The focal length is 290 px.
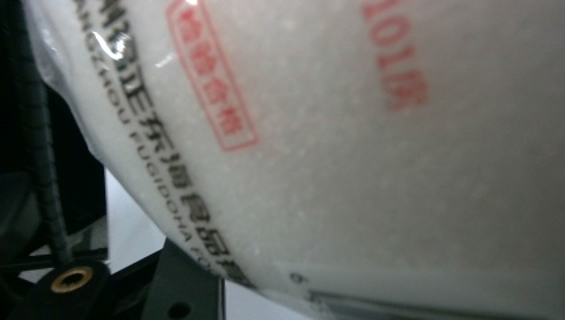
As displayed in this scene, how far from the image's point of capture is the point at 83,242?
1335 mm

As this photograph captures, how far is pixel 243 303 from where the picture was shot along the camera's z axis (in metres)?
0.17

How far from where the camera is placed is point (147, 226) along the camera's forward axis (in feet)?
0.81

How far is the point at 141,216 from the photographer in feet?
0.85

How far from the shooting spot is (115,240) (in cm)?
25.2
